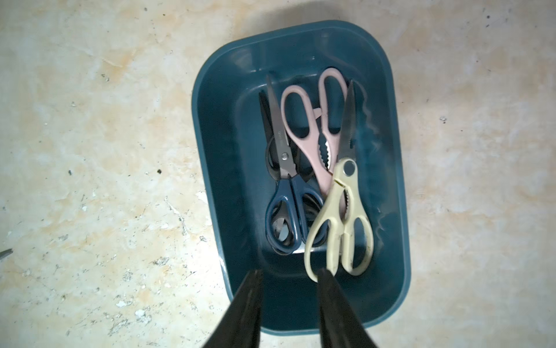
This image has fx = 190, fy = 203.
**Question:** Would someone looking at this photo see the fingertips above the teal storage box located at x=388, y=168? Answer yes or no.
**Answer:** no

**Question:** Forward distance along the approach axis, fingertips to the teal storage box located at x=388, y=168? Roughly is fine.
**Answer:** 9 centimeters

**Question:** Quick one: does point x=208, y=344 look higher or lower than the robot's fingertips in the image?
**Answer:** lower

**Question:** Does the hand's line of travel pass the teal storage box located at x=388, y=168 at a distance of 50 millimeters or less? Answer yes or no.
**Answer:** no

